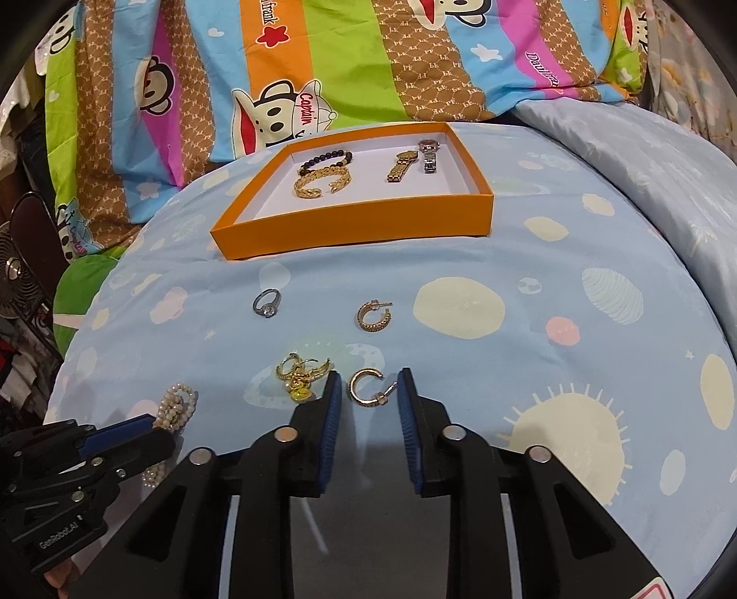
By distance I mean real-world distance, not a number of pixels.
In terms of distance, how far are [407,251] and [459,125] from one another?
0.322 m

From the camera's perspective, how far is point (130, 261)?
287 millimetres

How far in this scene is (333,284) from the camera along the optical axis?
6.85 inches

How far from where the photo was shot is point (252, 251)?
205 mm

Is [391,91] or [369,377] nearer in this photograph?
[369,377]

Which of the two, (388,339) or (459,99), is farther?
(459,99)

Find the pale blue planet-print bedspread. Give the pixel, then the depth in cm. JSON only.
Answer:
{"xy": [553, 258], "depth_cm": 15.5}

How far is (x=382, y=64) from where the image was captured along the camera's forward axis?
1.262 feet

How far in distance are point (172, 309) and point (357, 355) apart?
6.65 inches

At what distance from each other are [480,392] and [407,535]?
0.224ft

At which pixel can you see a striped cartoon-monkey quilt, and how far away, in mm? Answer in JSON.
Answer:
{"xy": [323, 69], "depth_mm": 396}

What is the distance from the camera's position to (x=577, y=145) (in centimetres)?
24.1

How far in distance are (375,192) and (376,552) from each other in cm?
25.7

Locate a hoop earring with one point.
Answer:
(366, 390)

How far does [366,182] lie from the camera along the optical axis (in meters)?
0.259

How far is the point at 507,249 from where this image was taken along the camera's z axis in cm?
16.6

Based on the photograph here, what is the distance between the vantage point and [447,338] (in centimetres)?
13.5

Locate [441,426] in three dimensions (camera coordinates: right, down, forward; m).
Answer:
(0.023, 0.037, 0.084)

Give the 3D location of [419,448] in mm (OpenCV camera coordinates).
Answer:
(14, 40, 75)

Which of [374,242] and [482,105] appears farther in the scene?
[482,105]
